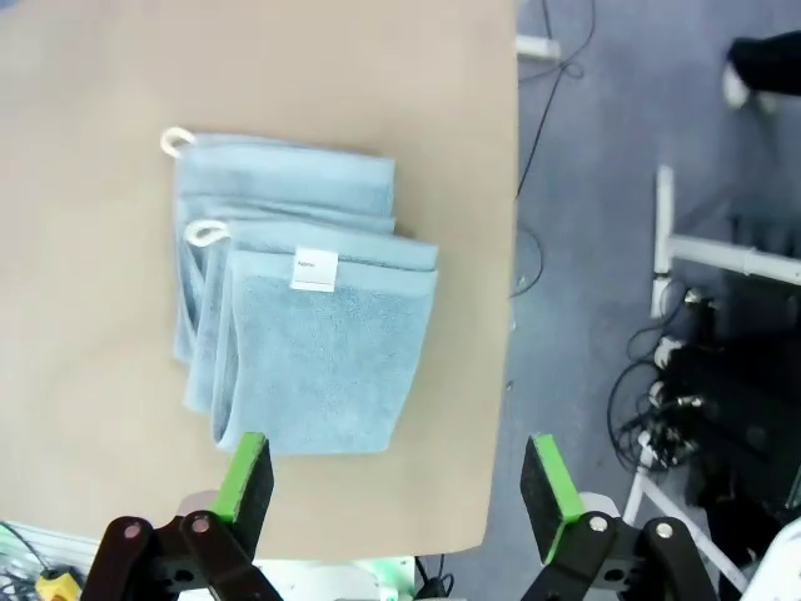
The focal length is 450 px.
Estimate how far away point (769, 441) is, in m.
0.87
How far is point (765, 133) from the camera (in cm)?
131.3
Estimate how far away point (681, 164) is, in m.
1.30
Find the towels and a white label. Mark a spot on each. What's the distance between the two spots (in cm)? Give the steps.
Towels: at (301, 313), depth ≈ 34.8 cm
White label: at (313, 269), depth ≈ 34.3 cm
Difference in the image plane ≈ 3.5 cm
Depth difference = 34.8 - 34.3 = 0.5 cm
Straight-line distance = sqrt(difference in the image plane^2 + depth difference^2) = sqrt(3.5^2 + 0.5^2) = 3.5 cm
